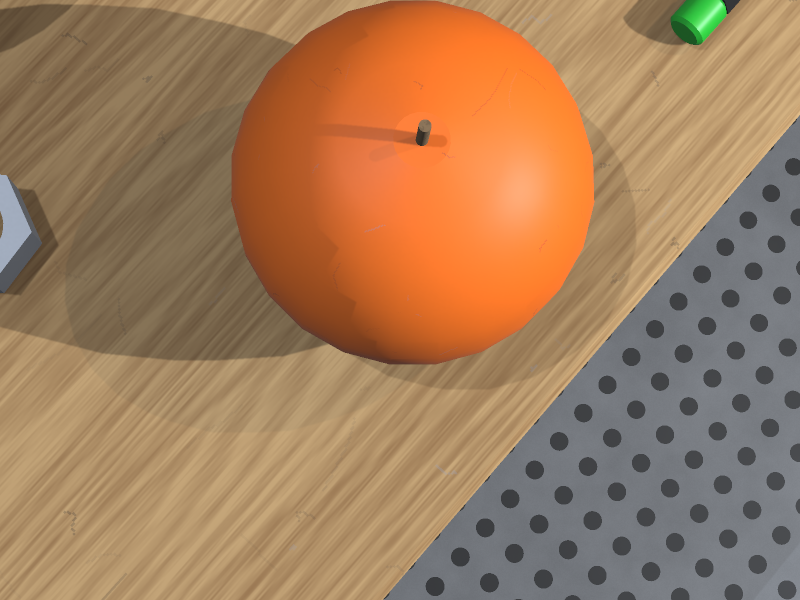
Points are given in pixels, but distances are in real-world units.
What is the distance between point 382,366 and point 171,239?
0.195 ft

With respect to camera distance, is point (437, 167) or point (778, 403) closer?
point (437, 167)

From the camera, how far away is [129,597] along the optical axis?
0.36 m

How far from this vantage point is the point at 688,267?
111.7cm

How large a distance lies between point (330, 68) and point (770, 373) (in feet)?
2.77

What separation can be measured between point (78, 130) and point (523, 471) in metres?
0.75

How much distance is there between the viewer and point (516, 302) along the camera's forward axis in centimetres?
32.2

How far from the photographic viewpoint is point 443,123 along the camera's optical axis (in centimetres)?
30.7

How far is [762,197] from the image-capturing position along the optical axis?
112.8cm

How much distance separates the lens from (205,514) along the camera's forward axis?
36.5cm

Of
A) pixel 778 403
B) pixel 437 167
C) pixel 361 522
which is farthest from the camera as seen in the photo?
pixel 778 403

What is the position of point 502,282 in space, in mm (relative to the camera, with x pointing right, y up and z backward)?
(21, 4, -315)

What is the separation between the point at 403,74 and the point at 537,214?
0.127 ft

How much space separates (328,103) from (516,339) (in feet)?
0.30

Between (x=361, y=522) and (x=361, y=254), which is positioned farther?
(x=361, y=522)

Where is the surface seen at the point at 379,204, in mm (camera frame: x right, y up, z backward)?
(-4, 19, -306)

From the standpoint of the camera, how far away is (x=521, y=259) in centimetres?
31.5

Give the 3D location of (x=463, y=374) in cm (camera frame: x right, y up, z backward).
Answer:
(1.5, -1.8, -37.3)

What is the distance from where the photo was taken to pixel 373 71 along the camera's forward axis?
12.25 inches

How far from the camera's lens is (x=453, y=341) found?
1.065ft

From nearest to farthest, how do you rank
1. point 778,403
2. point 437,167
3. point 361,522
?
point 437,167
point 361,522
point 778,403

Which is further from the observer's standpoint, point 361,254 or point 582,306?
point 582,306
